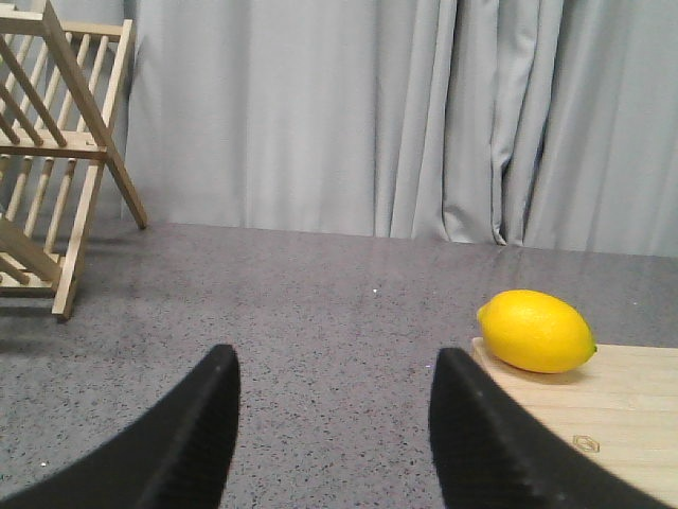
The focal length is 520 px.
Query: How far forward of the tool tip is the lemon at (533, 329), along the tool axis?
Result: 0.254 metres
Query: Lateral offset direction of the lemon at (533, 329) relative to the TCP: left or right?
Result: right
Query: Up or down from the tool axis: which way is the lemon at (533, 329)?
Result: down
